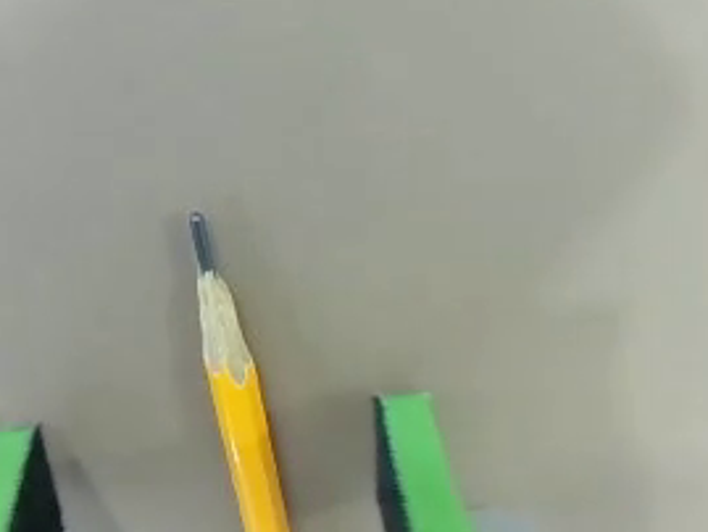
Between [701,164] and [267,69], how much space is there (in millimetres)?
71

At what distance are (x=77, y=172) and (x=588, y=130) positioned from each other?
0.255 feet

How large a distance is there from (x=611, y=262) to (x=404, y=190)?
0.04 meters

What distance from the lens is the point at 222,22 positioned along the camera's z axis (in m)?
0.13

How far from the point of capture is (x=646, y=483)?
173 mm

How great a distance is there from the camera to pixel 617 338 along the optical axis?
0.16 meters

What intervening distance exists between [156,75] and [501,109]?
0.167 feet

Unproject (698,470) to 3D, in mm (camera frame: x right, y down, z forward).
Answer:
(66, 39, 173)

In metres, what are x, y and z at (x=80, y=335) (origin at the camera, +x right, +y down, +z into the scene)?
(-0.044, 0.012, 0.149)

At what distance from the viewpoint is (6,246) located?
14.2 cm

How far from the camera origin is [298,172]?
141mm

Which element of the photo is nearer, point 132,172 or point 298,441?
point 132,172

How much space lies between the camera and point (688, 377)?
0.16 meters

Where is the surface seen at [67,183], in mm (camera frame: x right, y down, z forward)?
(-43, -12, 139)

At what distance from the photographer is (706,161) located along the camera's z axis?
0.481 ft

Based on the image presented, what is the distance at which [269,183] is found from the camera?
14.2cm

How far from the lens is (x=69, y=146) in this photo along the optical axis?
13.6 cm

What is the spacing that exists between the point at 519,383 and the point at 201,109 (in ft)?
0.23

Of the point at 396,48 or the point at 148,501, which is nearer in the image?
the point at 396,48

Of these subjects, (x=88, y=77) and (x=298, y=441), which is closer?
(x=88, y=77)
